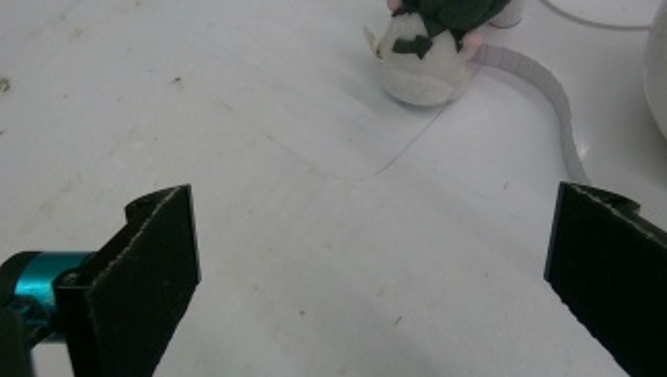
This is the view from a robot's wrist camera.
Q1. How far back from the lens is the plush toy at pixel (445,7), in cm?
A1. 20.9

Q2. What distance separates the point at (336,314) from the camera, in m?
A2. 0.204

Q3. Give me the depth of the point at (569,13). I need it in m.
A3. 0.263

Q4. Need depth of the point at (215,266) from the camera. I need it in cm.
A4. 22.7

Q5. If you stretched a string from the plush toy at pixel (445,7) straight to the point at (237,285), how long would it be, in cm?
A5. 16.6

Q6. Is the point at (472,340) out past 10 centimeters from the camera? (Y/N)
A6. Y.

